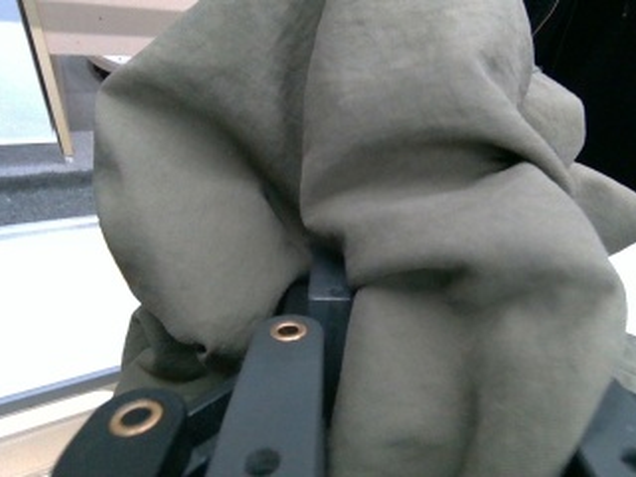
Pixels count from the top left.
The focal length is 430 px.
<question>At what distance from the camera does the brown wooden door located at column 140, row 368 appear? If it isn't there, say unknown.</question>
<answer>unknown</answer>
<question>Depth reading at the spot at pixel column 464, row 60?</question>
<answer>About 7.3 centimeters</answer>
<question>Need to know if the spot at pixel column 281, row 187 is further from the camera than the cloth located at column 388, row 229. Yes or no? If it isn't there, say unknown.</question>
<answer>Yes</answer>
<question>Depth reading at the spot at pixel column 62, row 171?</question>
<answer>About 131.8 centimeters</answer>
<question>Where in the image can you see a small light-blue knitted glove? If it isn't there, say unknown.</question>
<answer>unknown</answer>
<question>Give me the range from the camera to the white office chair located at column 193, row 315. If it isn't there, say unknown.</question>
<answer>unknown</answer>
